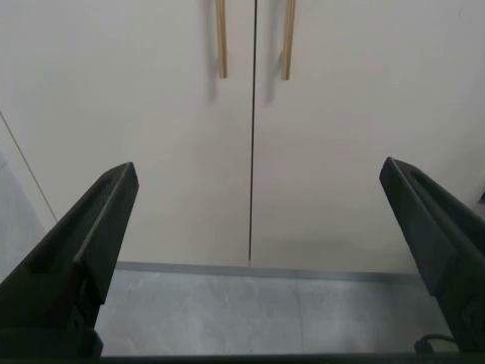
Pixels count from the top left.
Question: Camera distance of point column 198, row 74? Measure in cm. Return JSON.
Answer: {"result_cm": 45.2}

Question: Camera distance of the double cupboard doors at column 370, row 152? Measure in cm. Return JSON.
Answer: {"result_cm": 52.9}

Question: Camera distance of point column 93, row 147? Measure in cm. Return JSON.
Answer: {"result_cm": 53.7}

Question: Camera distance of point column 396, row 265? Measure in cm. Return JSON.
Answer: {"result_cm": 72.0}

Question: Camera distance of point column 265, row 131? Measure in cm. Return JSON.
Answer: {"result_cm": 50.8}

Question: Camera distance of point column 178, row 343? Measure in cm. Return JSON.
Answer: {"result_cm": 71.3}

